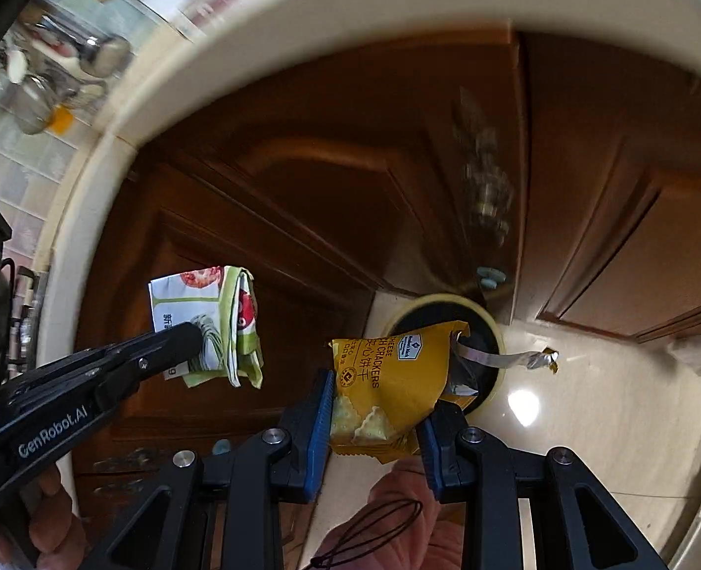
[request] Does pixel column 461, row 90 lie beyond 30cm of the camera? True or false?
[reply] false
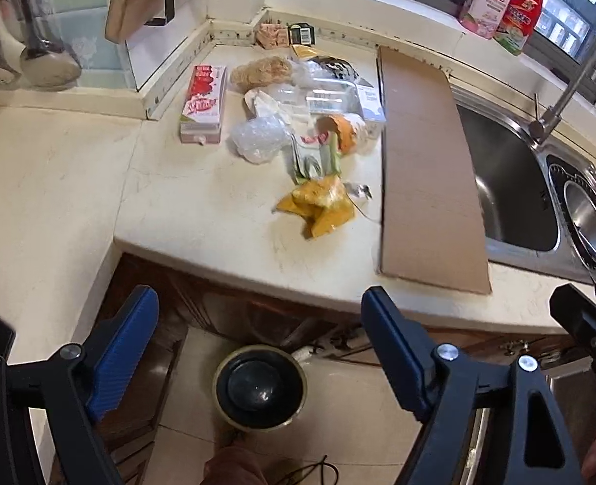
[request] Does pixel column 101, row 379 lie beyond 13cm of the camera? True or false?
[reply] false
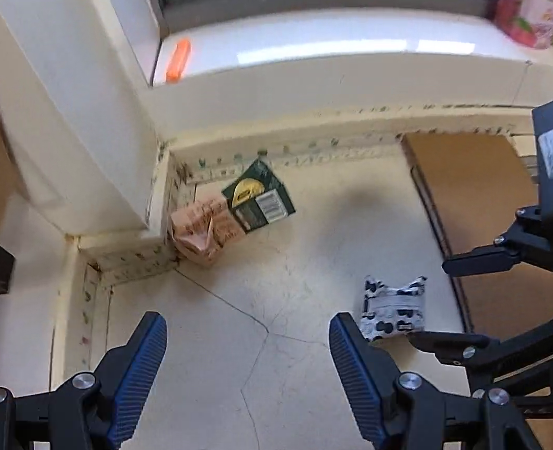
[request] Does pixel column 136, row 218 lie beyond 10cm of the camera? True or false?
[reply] true
